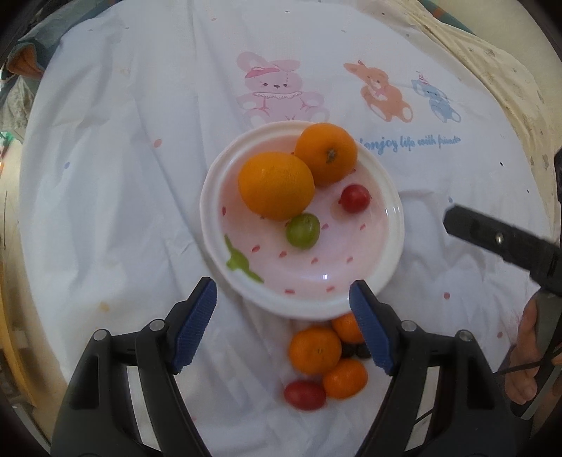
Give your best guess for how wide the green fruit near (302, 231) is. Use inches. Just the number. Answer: 1.2
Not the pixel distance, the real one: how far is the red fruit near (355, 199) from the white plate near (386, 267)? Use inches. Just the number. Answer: 2.9
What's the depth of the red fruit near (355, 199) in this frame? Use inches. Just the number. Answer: 7.9
